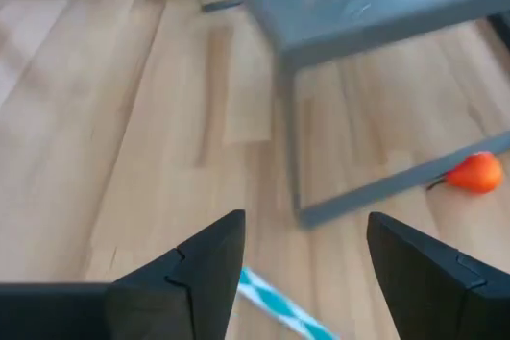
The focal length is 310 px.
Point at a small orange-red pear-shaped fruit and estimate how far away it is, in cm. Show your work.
Position in the image: (476, 176)
Edges: (462, 187), (497, 160)
Span in the image = sqrt((497 - 462)^2 + (187 - 160)^2) = 44 px
Real span: about 3.1 cm
Depth = focal length * real span / span in the image = 310 * 3.1 / 44 = 21.8 cm
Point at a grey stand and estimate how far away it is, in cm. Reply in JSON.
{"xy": [331, 28], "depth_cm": 10.4}
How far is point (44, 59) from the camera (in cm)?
35.2
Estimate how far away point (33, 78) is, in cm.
33.4
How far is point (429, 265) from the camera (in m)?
0.069
